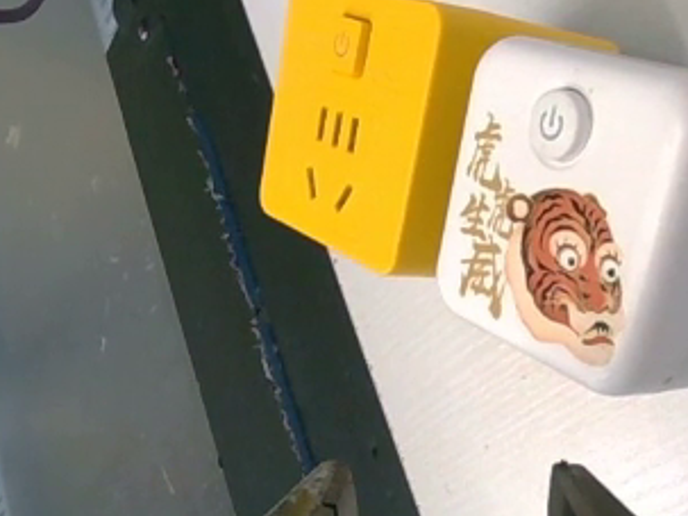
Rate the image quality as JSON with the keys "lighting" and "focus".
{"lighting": "bright", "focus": "slightly soft"}

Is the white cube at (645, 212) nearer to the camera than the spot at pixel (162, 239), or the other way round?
the white cube at (645, 212)

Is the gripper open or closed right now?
The gripper looks open, with a gap between its two fingertips.

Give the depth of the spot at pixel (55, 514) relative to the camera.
~0.635 m

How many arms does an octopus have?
An octopus has eight arms.

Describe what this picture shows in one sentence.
A yellow block-shaped power socket and a white one decorated with a tiger's face sit side by side on a pale surface, next to a dark strip with a blue line, with gripper tips at the bottom edge.

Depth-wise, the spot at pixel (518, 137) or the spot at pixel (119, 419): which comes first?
the spot at pixel (518, 137)

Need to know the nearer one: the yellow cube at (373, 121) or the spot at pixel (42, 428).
the yellow cube at (373, 121)

